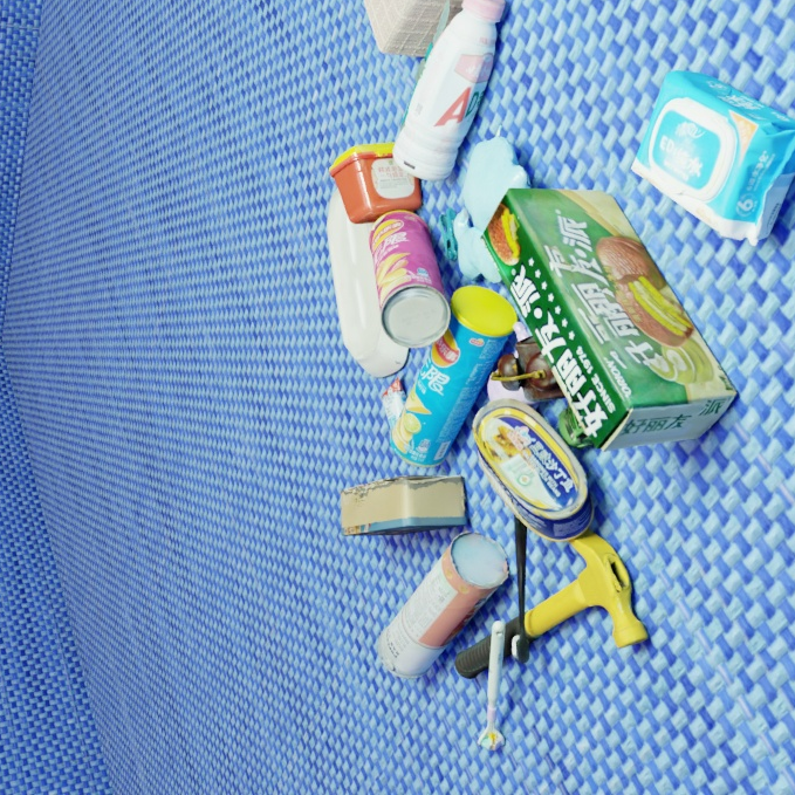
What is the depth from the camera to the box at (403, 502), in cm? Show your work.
Edge pixels: (340, 509), (466, 499)
Real size across the view ≈ 14.4 cm
Apparent size = √((466 - 340)² + (509 - 499)²) = 126 px
Focal length ≈ 1070 px
Distance from the camera = focal length × real size / apparent size = 1070 × 14.4 / 126 = 122.3 cm
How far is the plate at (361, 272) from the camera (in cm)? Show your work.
Edge pixels: (333, 191), (386, 376)
Real size across the view ≈ 23.8 cm
Apparent size = √((386 - 333)² + (376 - 191)²) = 192 px
Distance from the camera = focal length × real size / apparent size = 1070 × 23.8 / 192 = 132.6 cm
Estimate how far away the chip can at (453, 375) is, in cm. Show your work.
Edge pixels: (492, 291), (412, 464)
Real size across the view ≈ 20.3 cm
Apparent size = √((492 - 412)² + (464 - 291)²) = 191 px
Distance from the camera = focal length × real size / apparent size = 1070 × 20.3 / 191 = 113.7 cm
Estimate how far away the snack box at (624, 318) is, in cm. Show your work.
Edge pixels: (524, 188), (676, 441)
Real size across the view ≈ 24.6 cm
Apparent size = √((676 - 524)² + (441 - 188)²) = 295 px
Distance from the camera = focal length × real size / apparent size = 1070 × 24.6 / 295 = 89.2 cm
